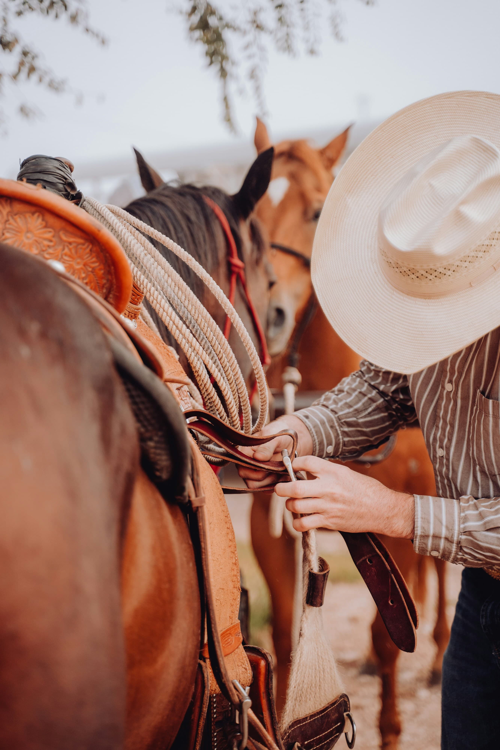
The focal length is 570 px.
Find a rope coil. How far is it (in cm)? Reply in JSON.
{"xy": [190, 317], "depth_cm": 90.9}
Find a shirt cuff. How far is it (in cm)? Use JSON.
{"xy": [437, 526], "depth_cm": 84.3}
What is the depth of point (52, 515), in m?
0.456
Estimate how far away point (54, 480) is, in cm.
46.0
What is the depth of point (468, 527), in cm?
83.3
